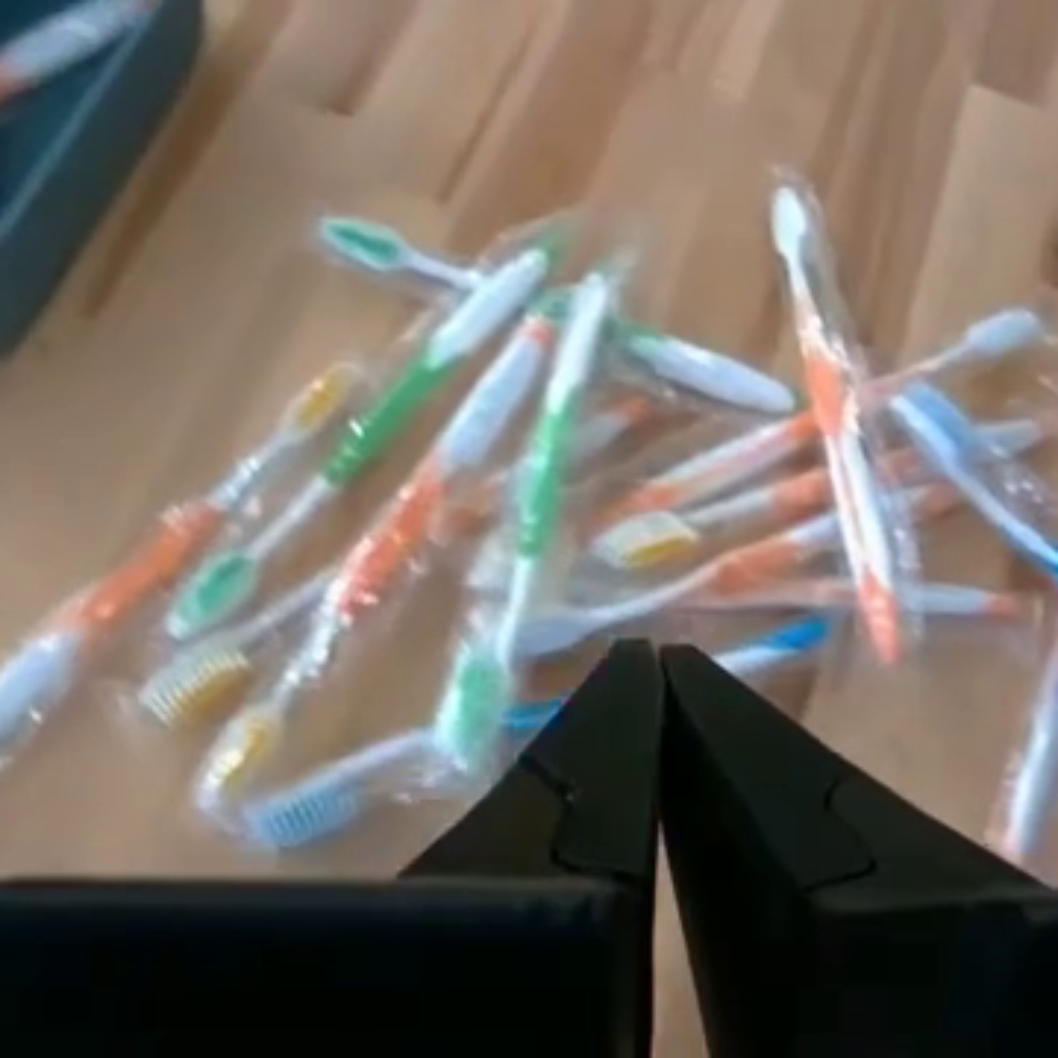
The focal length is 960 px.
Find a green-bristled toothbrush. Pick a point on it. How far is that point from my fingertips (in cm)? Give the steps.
Where the fingertips would meet: at (655, 703), depth ≈ 11.0 cm
Green-bristled toothbrush: at (218, 589), depth ≈ 28.3 cm
Ahead = object depth - fingertip depth = 28.3 - 11.0 = 17.3 cm
Right of the fingertips ≈ -11.4 cm
Down from the fingertips ≈ -0.3 cm
Distance = sqrt(ahead^2 + right^2 + down^2) = sqrt(17.3^2 + (-11.4)^2 + (-0.3)^2) = 20.7 cm
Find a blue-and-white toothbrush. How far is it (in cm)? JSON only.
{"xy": [936, 424], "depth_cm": 31.3}
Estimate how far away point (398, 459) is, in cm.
30.8
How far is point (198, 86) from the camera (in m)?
0.351
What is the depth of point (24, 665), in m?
0.272
